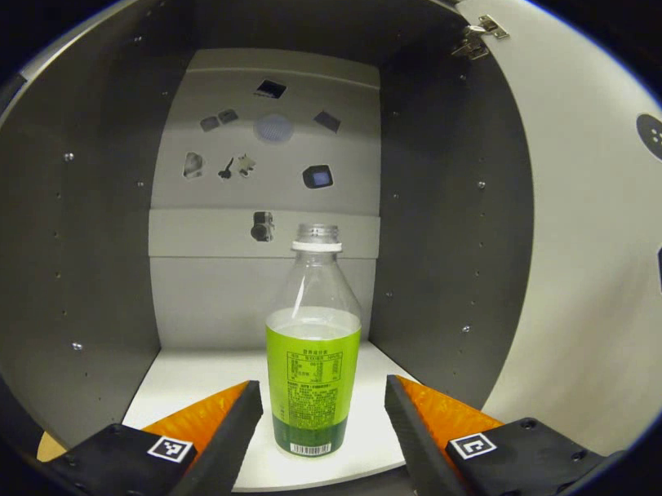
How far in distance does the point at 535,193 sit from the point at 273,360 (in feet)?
0.794

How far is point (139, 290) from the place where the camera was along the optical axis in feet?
0.868

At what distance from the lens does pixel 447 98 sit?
9.73 inches

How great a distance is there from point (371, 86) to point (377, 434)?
22.82 inches

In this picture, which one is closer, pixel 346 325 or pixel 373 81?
pixel 346 325

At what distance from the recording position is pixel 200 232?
32.7 cm

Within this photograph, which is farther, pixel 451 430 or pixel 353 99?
pixel 353 99

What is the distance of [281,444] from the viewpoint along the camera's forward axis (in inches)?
5.74

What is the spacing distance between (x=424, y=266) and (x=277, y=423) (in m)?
0.249

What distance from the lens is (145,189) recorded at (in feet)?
0.919

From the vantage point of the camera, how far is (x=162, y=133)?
29.9 cm

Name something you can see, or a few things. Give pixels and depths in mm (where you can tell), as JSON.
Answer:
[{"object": "cabinet", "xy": [69, 237]}, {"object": "bottle", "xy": [313, 352], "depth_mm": 132}]

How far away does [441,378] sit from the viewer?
9.70 inches

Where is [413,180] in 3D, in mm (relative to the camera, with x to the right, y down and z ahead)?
(110, -103, 326)

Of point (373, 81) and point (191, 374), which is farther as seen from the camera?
point (373, 81)

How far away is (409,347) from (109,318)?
0.358m

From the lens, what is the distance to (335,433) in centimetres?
14.3

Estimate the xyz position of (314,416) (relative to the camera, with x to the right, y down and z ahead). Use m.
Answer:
(-0.009, 0.122, 0.134)
